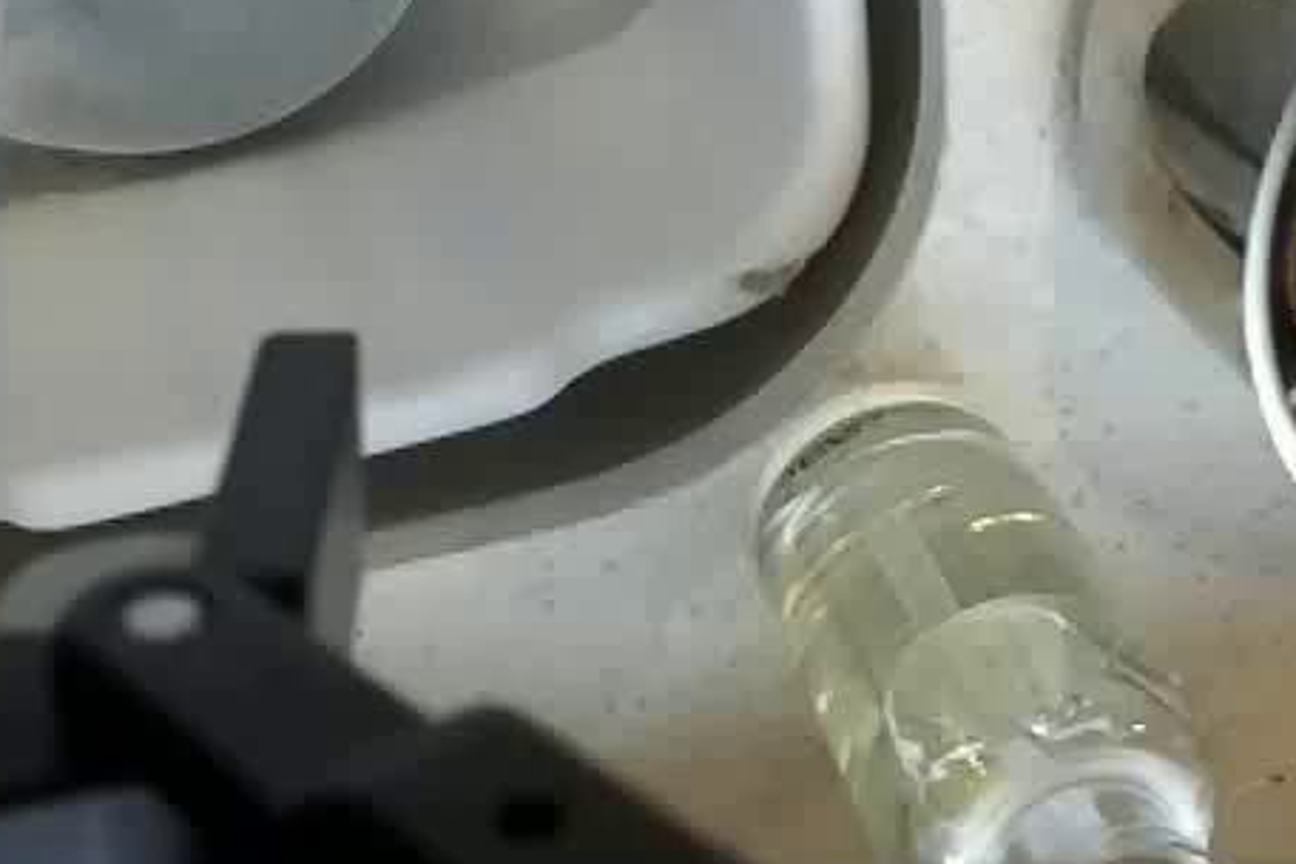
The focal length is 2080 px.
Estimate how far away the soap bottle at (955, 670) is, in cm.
42.9
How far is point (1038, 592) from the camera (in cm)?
41.7
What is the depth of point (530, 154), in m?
0.571
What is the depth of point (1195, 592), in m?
0.533
